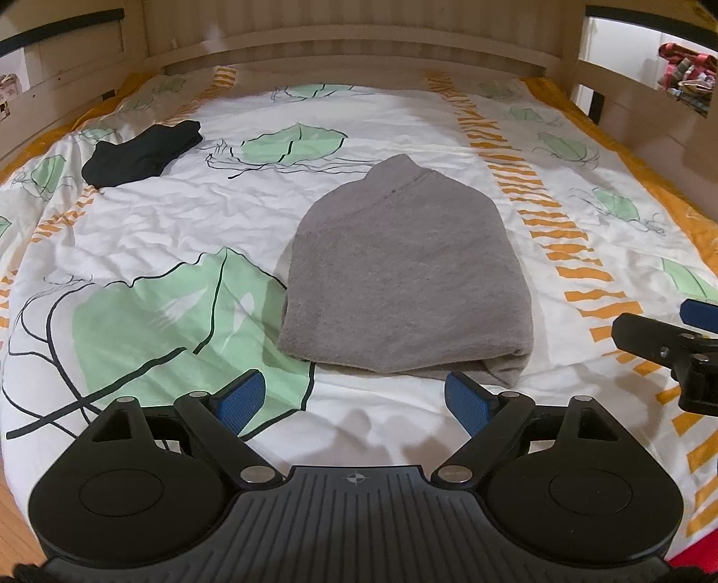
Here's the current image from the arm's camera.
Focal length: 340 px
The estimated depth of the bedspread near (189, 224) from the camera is 0.391 m.
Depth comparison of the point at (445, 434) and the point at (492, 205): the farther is the point at (492, 205).
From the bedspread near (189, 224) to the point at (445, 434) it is 0.386 m.
